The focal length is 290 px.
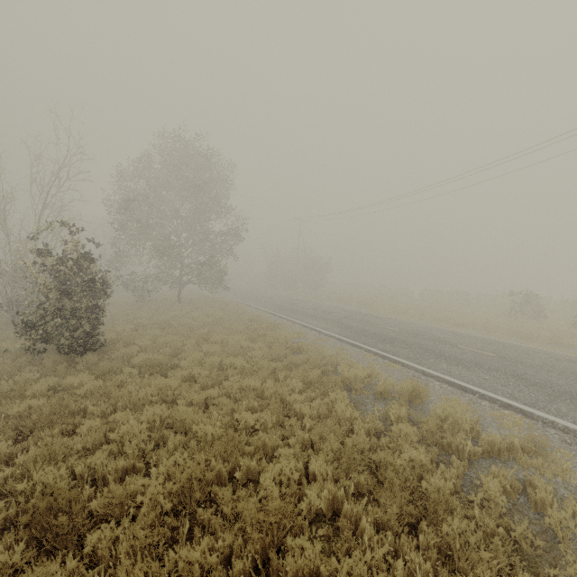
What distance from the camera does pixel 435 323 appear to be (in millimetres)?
19891

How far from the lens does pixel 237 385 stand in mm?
8289

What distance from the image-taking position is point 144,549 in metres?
3.55

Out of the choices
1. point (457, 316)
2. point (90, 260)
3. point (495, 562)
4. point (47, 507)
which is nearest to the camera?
point (495, 562)

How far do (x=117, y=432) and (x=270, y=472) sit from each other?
3384 millimetres

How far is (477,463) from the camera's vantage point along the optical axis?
534 centimetres

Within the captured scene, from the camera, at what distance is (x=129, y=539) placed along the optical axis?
354 cm

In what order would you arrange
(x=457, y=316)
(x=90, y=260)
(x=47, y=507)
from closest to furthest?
(x=47, y=507)
(x=90, y=260)
(x=457, y=316)

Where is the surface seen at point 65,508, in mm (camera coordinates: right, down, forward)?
(-2961, 2913, 3828)

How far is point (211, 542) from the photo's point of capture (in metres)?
3.55

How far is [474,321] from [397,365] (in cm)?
1203

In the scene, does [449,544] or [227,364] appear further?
[227,364]

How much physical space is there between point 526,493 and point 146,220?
23.5 meters

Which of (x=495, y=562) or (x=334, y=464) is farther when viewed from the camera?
(x=334, y=464)

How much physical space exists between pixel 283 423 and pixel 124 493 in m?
3.46

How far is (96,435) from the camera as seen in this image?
5582 mm

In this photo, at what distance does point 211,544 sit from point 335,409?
3774mm

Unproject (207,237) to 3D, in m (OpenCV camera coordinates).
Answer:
(-6.64, -4.19, 23.75)

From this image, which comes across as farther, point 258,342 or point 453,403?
point 258,342

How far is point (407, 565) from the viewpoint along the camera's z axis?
339 centimetres

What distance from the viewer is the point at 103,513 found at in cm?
402
